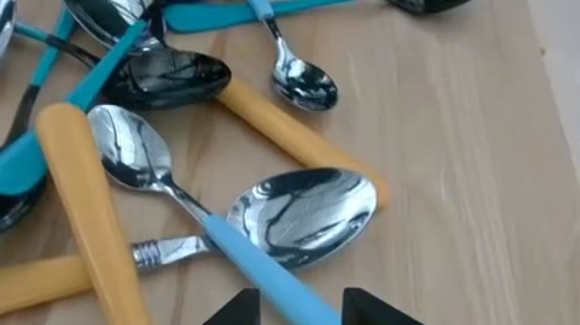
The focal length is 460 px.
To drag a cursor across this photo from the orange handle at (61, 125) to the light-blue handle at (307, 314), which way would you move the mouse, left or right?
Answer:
right
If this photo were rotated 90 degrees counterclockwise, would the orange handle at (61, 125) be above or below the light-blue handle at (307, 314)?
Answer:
below
